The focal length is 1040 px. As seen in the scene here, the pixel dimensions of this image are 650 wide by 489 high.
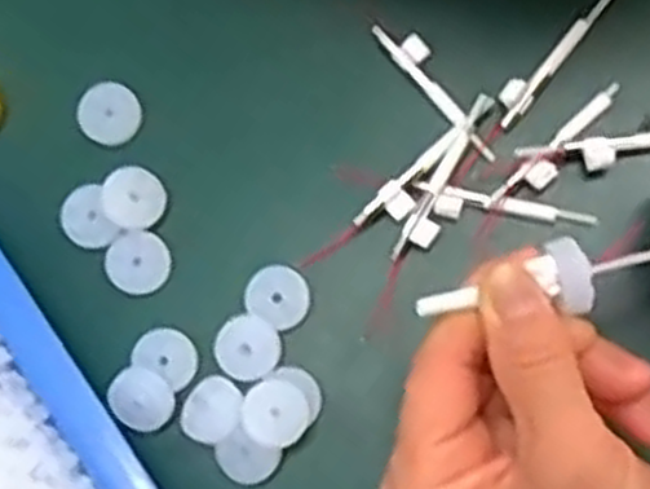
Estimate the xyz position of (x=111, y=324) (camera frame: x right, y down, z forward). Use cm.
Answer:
(-7.0, 2.6, 34.4)

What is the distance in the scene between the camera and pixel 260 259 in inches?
13.83

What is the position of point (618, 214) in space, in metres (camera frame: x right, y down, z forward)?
(0.095, -0.010, 0.336)

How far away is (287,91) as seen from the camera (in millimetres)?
354

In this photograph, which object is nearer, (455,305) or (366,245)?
(455,305)

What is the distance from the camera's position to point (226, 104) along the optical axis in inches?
14.10

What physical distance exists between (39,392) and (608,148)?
0.199 metres

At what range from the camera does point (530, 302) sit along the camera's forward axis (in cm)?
27.0

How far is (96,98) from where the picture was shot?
14.17 inches

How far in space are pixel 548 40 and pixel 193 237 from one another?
0.135 m

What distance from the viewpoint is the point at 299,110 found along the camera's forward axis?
354 mm

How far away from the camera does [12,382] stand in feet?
1.112

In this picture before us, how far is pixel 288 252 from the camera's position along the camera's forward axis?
1.151 feet

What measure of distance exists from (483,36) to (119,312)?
0.498 feet

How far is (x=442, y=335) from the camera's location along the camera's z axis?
279mm

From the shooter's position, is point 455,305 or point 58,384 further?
point 58,384

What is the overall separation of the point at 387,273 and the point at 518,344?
0.282 ft

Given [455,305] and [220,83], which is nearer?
[455,305]

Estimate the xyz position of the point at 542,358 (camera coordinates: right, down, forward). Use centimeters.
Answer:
(5.5, 2.9, 26.5)

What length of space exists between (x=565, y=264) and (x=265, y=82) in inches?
5.15
